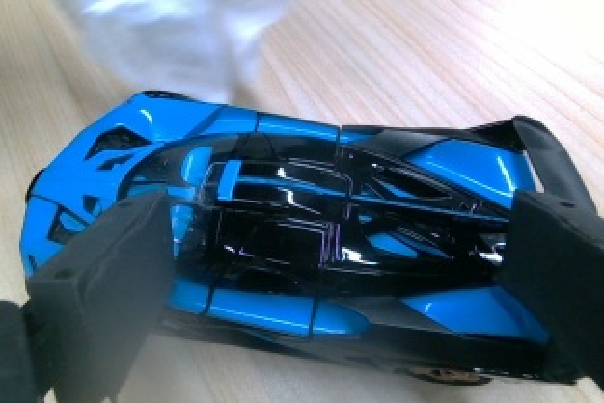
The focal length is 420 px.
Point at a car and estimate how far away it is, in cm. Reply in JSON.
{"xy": [338, 222], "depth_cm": 9.8}
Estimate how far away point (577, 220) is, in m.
0.070
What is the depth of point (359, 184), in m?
0.103
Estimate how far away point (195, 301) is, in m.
0.095
